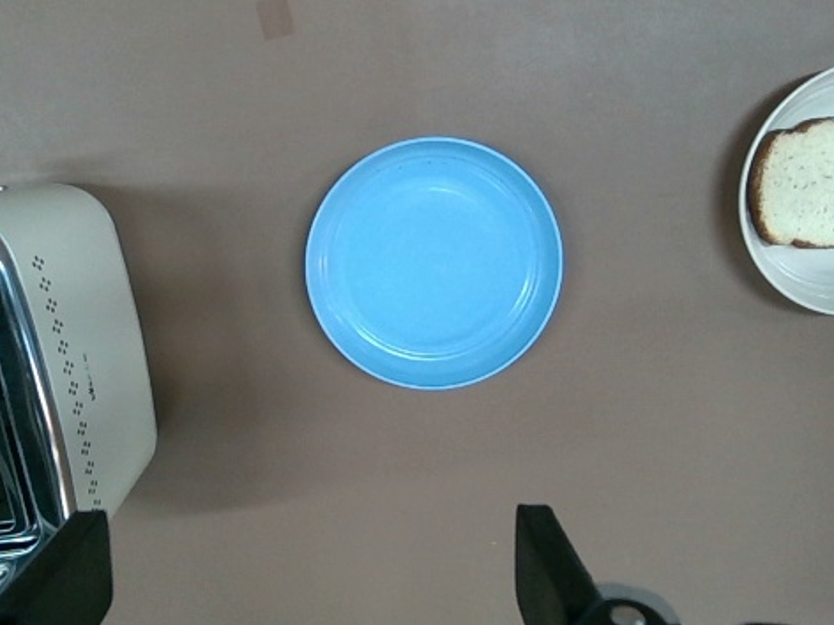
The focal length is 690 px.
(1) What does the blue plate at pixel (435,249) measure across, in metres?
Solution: roughly 0.198 metres
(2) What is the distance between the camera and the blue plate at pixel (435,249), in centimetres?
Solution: Estimated at 54.5 centimetres.
